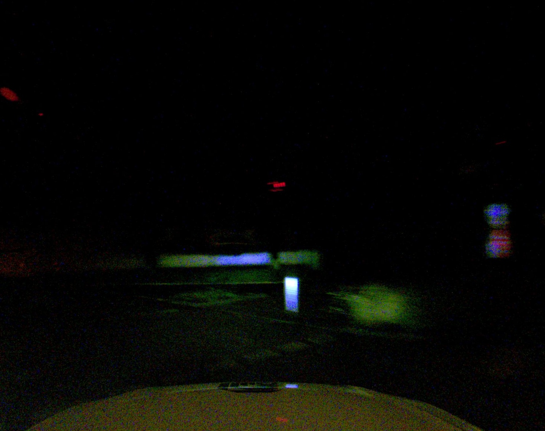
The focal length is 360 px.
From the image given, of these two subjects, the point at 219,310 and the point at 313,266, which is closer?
the point at 219,310

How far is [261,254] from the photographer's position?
2748 centimetres

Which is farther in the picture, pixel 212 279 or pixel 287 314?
pixel 212 279

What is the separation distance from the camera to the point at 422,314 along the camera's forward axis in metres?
6.27

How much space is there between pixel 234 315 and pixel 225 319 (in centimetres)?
47

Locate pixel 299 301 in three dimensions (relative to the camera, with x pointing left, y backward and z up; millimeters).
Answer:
(-739, -9847, -2302)

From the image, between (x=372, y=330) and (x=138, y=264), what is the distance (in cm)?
2297

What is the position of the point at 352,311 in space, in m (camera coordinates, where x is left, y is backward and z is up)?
(-1.80, -8.30, -2.15)

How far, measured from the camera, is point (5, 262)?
82.4 feet

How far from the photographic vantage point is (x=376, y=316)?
6.60 metres

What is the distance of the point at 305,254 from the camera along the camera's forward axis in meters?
31.3

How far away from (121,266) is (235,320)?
69.4 ft

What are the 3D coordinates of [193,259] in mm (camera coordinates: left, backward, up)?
(5857, -26553, -3214)

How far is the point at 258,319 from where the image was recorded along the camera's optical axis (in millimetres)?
7624

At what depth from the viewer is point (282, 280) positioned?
15509 millimetres

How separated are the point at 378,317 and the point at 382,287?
1058 millimetres

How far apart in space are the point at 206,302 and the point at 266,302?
5.38ft

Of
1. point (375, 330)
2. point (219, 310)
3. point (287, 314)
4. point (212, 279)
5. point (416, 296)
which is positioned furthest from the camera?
point (212, 279)

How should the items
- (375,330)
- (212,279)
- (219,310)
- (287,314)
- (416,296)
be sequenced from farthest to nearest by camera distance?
(212,279) → (219,310) → (287,314) → (416,296) → (375,330)

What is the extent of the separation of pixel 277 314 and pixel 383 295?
235 cm

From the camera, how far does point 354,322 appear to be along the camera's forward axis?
657 cm

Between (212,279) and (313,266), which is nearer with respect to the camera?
(212,279)

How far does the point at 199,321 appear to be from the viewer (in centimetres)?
739
